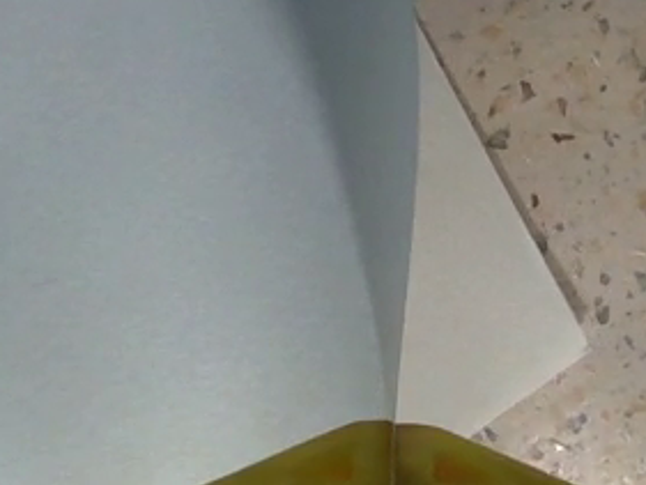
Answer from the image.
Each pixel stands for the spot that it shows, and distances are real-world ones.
how far away is point 224,33 from point 240,191
No need to be exact. Tell me briefly.
roughly 24 millimetres
Estimate how far from the lens point 10,24 is. No need to be exact. Tell me briefly.
Maybe 121 millimetres.
Where along the depth axis is point 626,419, counting from the camera? No need to be exact. Tell me briefly.
Around 152 millimetres.
Next, the distance between point 306,191 and point 198,141. No need to be exact. Tell me briefly.
Straight line: 18 millimetres.
Determine whether point 240,191 is positioned at a distance of less than 200 millimetres from the camera. Answer yes or no.
Yes.
What's the depth to point 536,309? No need to be exact. Tell me briefly.
147 millimetres from the camera.
Depth reading at point 198,141? No need to be exact. Tell me briefly.
Somewhere near 131 millimetres.
Point 536,309 to point 10,24, how far? No need to be exact. Tell me briefly.
That's roughly 91 millimetres.
